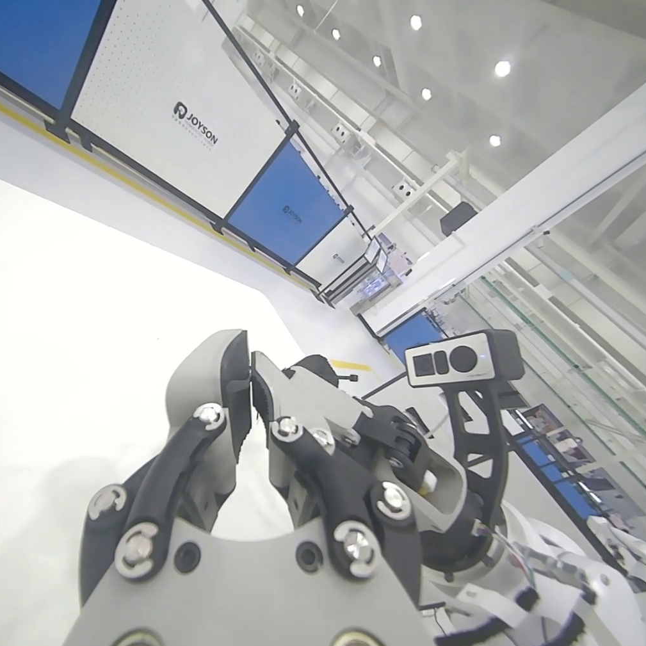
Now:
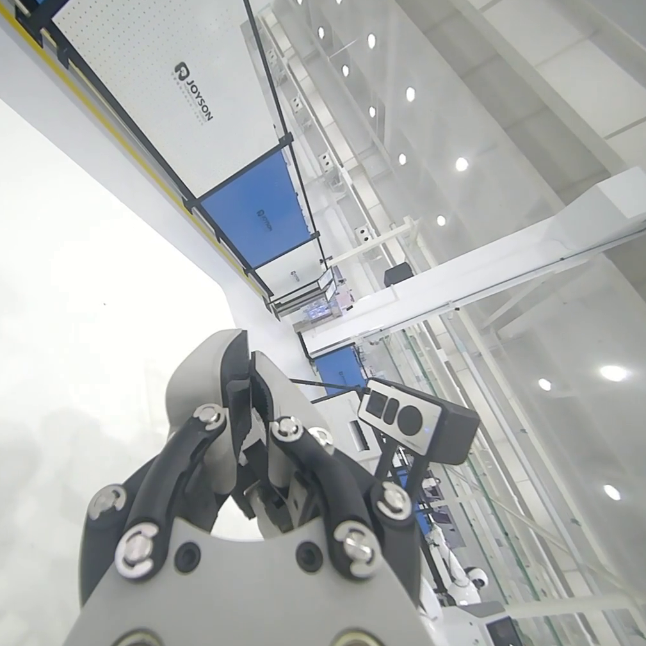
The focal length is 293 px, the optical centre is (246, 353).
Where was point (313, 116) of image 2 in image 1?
[314, 94]
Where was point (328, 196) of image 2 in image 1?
[352, 166]
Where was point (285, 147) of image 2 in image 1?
[293, 136]
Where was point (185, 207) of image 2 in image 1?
[215, 230]
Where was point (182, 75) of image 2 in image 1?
[181, 114]
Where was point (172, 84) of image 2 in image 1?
[175, 125]
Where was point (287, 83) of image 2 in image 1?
[280, 75]
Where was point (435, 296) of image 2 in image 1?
[513, 226]
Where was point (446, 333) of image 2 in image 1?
[541, 265]
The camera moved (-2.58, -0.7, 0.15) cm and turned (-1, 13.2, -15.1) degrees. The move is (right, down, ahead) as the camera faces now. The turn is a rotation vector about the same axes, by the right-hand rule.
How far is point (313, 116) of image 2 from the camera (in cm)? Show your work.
Match in image 1: (314, 94)
Lens distortion: small
Without the rotation = (314, 94) rotated by (1, -13.2, 15.1) degrees = (309, 116)
Parallax in x = 309 - 313 = -4 px, too small to triangulate
Depth ≈ 495.2 cm
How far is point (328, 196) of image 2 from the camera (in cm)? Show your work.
Match in image 1: (352, 166)
Lens distortion: small
Without the rotation = (352, 166) rotated by (1, -13.2, 15.1) degrees = (324, 196)
Parallax in x = 324 - 328 = -4 px, too small to triangulate
Depth ≈ 498.6 cm
